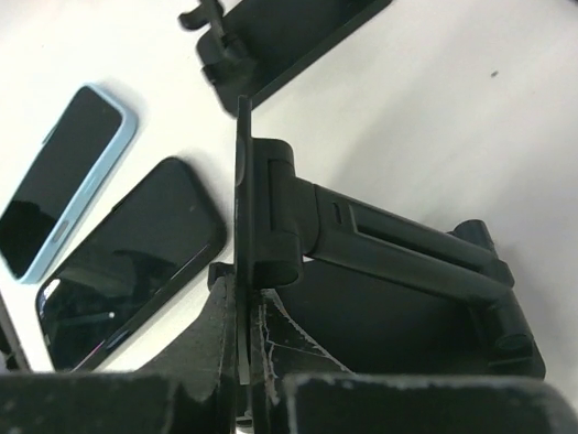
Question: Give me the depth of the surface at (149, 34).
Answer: 0.350 meters

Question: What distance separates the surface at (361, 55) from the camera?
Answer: 0.261 meters

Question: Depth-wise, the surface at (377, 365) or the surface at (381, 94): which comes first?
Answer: The surface at (377, 365)

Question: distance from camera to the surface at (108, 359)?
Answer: 0.282 meters

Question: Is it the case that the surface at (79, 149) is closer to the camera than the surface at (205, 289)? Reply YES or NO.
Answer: NO

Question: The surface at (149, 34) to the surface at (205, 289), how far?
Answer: 0.204 meters

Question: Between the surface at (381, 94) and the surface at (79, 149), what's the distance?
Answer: 0.216 meters

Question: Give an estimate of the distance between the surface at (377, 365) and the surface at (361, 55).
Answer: 0.160 meters

